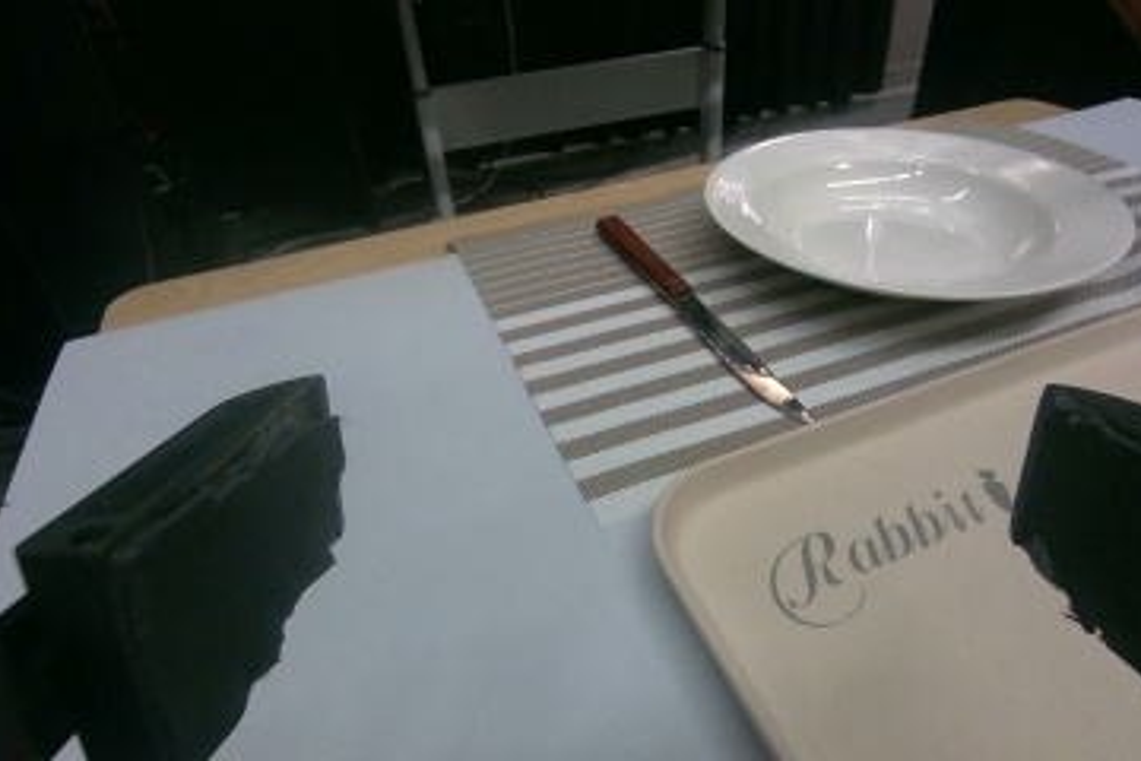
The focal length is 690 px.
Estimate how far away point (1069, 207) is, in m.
0.360
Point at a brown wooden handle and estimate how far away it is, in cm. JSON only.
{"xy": [619, 236], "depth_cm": 40.3}
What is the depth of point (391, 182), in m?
2.036
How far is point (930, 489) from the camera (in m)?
0.246
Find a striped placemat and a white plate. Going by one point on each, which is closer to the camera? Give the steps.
Striped placemat: pixel (648, 410), depth ≈ 29.2 cm
White plate: pixel (904, 214), depth ≈ 41.2 cm
Depths: 29.2 < 41.2
Answer: striped placemat
